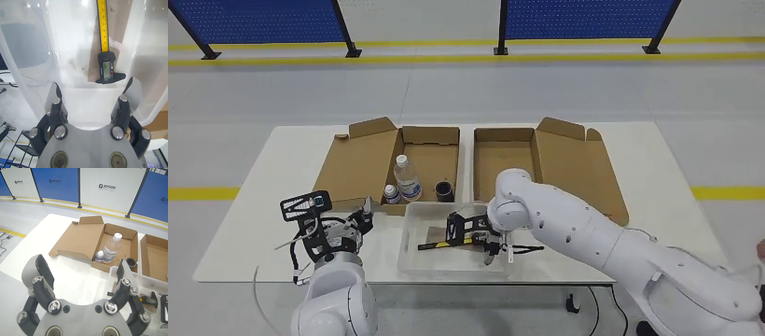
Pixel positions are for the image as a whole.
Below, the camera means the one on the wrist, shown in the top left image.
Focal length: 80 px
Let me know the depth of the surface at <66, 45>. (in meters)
0.153 m
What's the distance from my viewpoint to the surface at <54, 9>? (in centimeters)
12.1 cm
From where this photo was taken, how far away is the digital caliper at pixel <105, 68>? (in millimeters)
155 mm
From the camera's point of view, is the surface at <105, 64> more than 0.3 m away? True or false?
false
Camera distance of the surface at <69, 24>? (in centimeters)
13.2 cm
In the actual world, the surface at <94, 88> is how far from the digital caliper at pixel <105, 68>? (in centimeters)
7.3 cm
